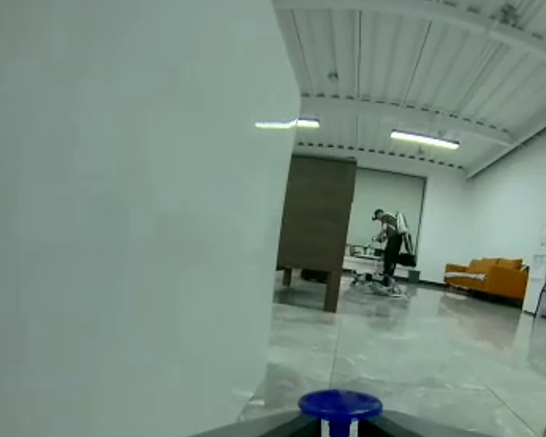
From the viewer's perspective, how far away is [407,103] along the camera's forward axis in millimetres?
3510

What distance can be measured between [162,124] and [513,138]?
492.0cm

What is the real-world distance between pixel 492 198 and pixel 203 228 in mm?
5208

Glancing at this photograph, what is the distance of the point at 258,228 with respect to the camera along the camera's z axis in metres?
0.375

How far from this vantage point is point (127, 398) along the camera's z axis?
5.13 inches

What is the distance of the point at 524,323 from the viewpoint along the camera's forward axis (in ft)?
3.641

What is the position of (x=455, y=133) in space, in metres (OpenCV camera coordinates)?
(3.073, -1.736, 3.587)

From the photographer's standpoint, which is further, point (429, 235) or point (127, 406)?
point (429, 235)

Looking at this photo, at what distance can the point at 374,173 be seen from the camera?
4.751 metres

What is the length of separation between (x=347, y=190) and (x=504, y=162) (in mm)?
4408

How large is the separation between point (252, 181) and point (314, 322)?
0.735 meters

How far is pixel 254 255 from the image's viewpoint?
0.361m

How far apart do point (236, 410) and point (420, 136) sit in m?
4.498

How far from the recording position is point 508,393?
281mm

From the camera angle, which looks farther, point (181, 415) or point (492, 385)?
point (492, 385)

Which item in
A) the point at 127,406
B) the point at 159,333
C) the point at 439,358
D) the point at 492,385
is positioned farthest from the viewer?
the point at 439,358

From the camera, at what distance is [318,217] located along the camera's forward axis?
117.6cm

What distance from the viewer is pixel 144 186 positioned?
163mm

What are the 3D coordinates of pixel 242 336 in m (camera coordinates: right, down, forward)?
(-0.051, 0.170, 0.331)

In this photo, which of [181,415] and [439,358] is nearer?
[181,415]

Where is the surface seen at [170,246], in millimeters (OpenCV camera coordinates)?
(-81, 19, 189)

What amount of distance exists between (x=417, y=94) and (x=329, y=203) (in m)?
3.319

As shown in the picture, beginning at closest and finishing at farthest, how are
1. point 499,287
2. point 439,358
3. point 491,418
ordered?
point 491,418
point 439,358
point 499,287
